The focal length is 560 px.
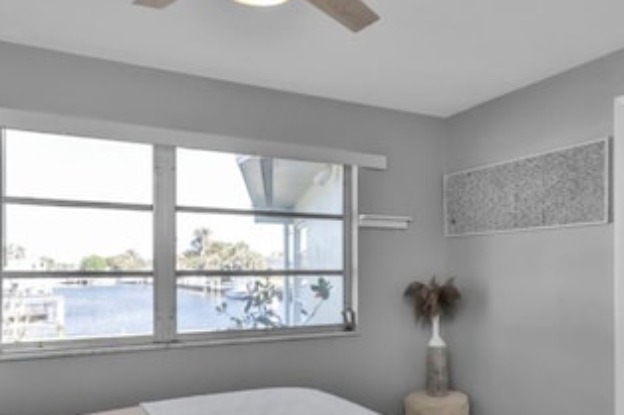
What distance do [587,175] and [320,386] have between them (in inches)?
84.0

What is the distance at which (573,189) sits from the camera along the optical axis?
3.15 metres

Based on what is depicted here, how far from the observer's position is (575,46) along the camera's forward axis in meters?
2.96

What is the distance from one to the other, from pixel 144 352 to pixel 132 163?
1.09 meters

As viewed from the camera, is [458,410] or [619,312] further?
[458,410]

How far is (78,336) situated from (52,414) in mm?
423

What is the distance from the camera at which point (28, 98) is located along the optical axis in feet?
10.5

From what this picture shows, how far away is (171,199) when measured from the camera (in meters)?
3.47

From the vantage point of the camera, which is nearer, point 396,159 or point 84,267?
point 84,267

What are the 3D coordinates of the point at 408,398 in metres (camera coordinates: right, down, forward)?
(0.68, 1.34, 3.73)

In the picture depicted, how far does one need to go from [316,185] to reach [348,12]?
1.94 m

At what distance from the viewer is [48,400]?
3038 millimetres

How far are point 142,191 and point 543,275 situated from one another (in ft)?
8.12

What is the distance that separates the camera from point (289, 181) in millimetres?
3844

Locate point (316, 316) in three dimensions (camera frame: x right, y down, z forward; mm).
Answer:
(49, 765, 3811)

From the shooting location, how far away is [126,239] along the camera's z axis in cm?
337

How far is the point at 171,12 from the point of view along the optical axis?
2.78 m

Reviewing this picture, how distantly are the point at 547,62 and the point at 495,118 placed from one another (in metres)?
0.68

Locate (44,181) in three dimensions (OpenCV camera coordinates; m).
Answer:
(-1.40, -0.11, 3.23)

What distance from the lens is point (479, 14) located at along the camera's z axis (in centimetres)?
265
